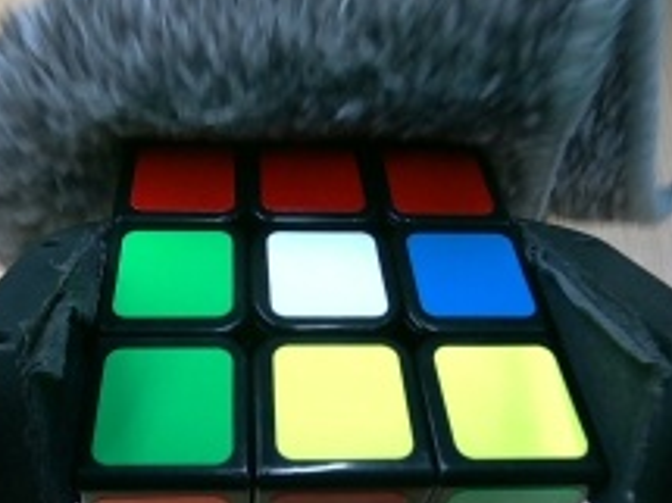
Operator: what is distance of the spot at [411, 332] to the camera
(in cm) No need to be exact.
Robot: 9 cm.
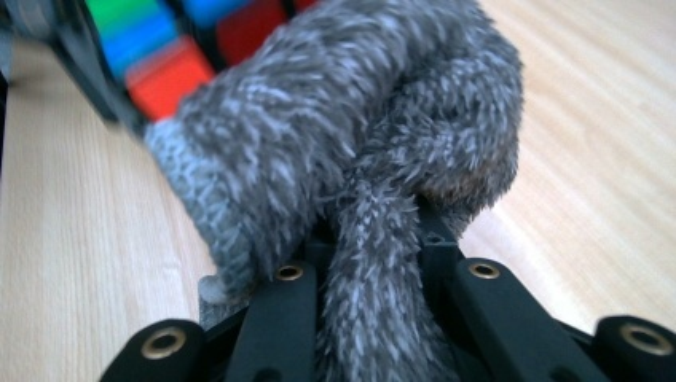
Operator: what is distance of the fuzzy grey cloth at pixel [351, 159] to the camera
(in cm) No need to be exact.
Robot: 8 cm.
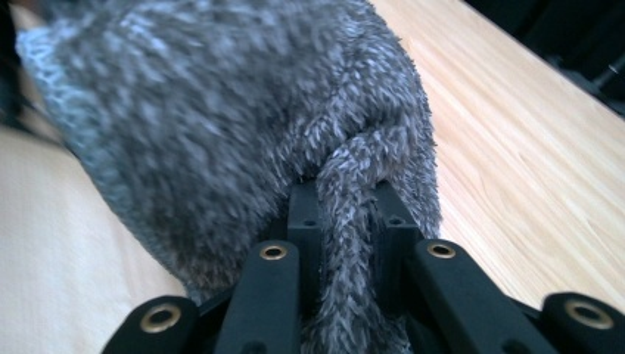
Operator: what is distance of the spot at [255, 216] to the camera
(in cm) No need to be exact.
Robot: 9 cm.
